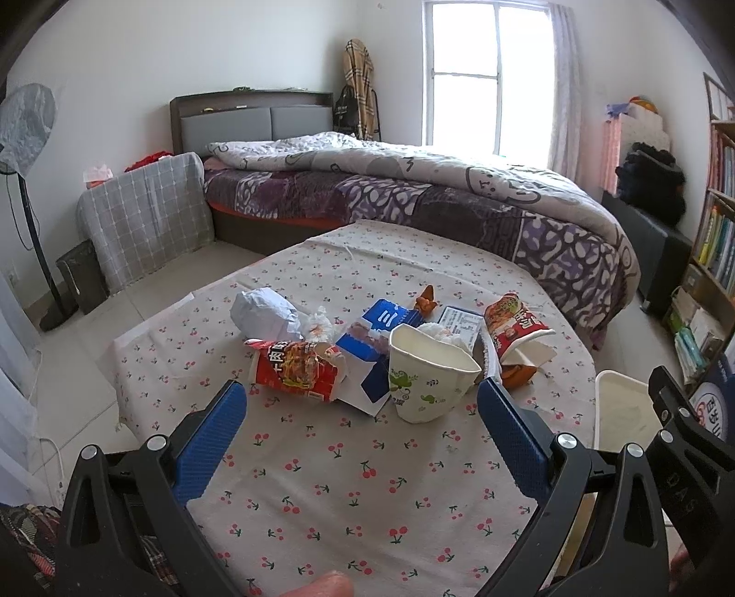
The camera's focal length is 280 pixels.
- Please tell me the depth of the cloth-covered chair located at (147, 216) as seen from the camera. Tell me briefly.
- That's 99.5 centimeters.
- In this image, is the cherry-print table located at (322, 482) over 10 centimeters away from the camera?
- Yes
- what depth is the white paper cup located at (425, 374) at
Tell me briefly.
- It's 23.0 centimeters away.
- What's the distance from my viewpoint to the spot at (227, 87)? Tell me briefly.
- Roughly 137.2 centimeters.
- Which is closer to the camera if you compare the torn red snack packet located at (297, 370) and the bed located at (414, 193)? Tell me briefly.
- The nearer one is the torn red snack packet.
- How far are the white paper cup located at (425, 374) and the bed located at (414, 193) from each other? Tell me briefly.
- 58.1 centimeters
